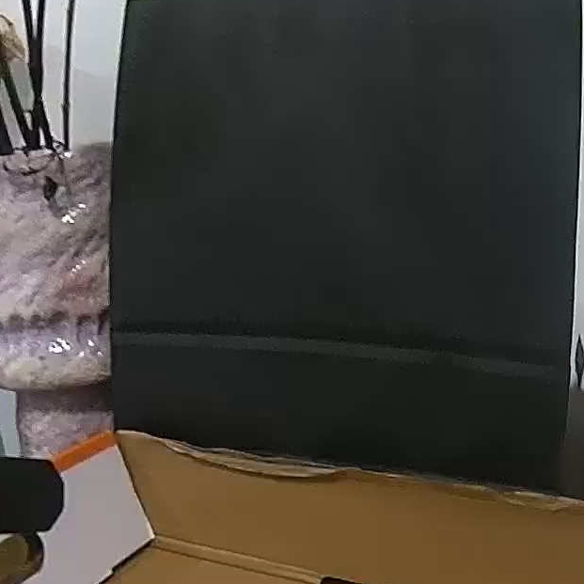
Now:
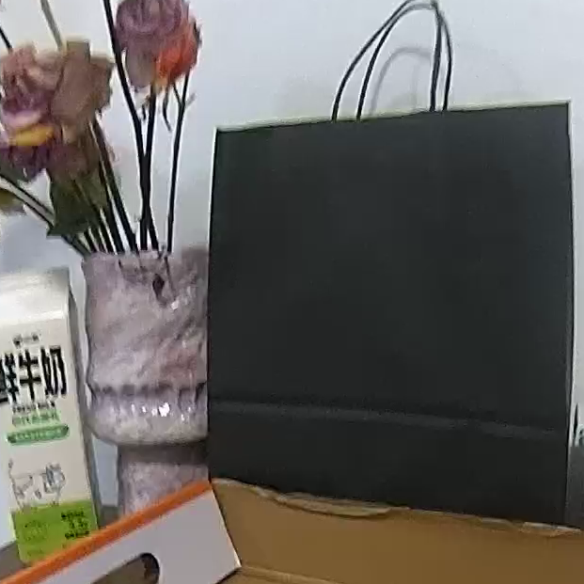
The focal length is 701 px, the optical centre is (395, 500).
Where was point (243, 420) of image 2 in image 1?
[153, 355]
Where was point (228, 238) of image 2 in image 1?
[135, 126]
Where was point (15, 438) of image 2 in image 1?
out of view
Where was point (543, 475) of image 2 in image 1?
[534, 424]
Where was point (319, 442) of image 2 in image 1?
[246, 381]
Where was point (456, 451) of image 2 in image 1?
[423, 394]
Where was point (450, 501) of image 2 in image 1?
[416, 459]
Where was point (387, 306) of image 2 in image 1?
[334, 202]
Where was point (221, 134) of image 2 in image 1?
[132, 2]
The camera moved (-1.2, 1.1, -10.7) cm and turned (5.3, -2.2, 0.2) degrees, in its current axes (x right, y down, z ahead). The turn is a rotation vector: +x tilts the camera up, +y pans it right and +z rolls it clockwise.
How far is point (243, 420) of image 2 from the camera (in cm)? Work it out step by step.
In image 1: (153, 355)
Lens distortion: too large to triangulate
Estimated depth ~ 47.9 cm
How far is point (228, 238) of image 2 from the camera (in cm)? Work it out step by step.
In image 1: (135, 126)
Lens distortion: too large to triangulate
Estimated depth ~ 44.6 cm
